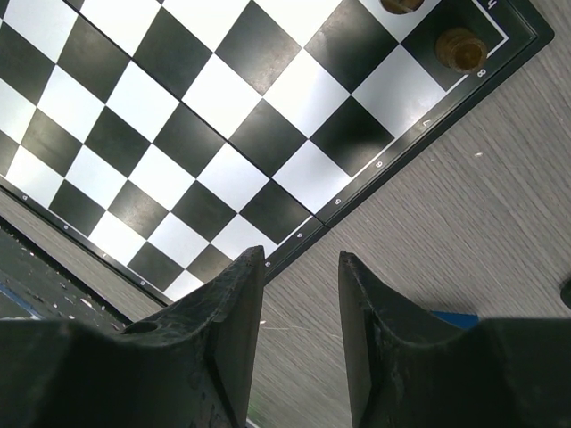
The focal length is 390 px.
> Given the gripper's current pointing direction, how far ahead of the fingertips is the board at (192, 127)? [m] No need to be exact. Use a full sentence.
Counting only the direction the gripper points, the board at (192, 127) is ahead of the jaw tips by 0.09 m.
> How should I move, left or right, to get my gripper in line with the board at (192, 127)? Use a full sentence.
Relative to my fingers, the board at (192, 127) is on my left.
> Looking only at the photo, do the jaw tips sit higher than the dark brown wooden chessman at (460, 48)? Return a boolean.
False.
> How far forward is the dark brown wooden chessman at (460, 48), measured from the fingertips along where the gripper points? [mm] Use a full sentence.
The approach depth from the fingertips to the dark brown wooden chessman at (460, 48) is about 59 mm.
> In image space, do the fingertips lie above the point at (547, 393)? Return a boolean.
True.
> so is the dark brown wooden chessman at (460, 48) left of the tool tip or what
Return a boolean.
false
